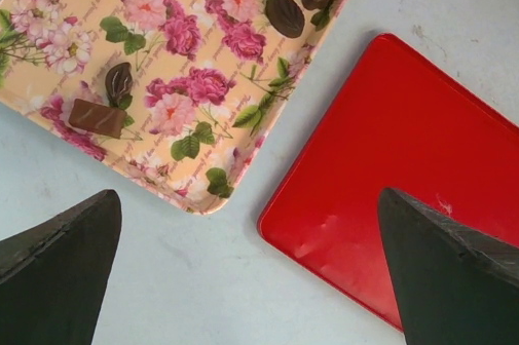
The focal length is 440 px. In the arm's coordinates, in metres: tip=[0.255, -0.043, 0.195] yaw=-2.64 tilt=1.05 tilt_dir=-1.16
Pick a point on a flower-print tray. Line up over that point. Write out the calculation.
Flower-print tray: at (171, 20)
Going straight down, the gripper lands at: (213, 205)
Error right in the image ≈ -0.034 m
Error up in the image ≈ 0.143 m
Image right, in the arm's axes = (cos(yaw), sin(yaw)) = (cos(-2.64), sin(-2.64)) = (-0.877, -0.481)
Image up, in the arm's axes = (-sin(yaw), cos(yaw)) = (0.481, -0.877)
Move = error right × image right + error up × image up = -0.034 × (-0.877, -0.481) + 0.143 × (0.481, -0.877) = (0.099, -0.109) m
New position = tip + move = (0.255, -0.043) + (0.099, -0.109) = (0.354, -0.152) m
Length of the move = √(0.099² + (-0.109)²) = 0.147 m
Already lined up (within 0.02 m)? 0.147 ≥ 0.02, so no
